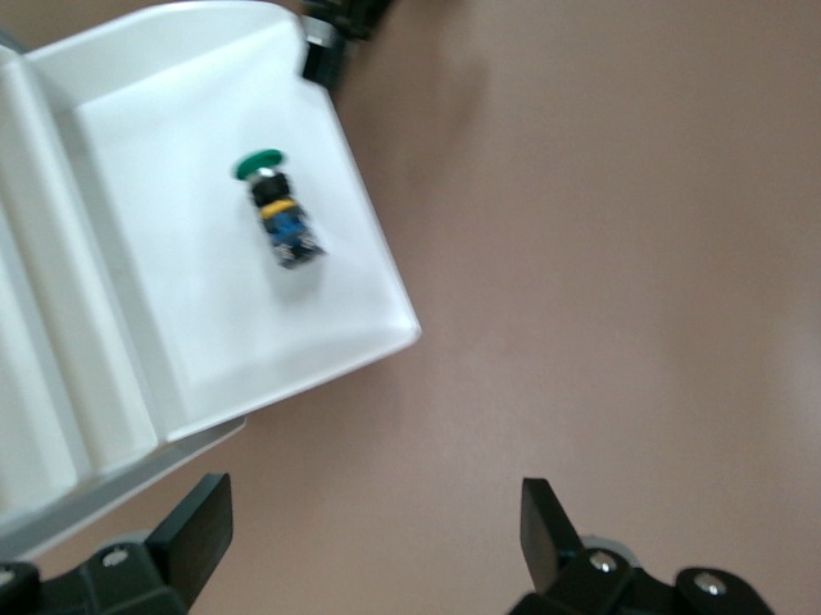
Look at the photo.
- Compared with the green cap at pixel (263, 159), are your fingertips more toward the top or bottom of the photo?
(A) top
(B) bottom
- (B)
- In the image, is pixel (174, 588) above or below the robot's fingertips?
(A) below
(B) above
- (A)
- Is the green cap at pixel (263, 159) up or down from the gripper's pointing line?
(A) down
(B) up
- (B)
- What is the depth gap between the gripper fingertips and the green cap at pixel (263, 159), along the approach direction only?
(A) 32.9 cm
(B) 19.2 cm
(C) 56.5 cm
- (B)
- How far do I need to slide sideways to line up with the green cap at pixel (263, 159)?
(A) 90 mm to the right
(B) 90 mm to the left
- (B)
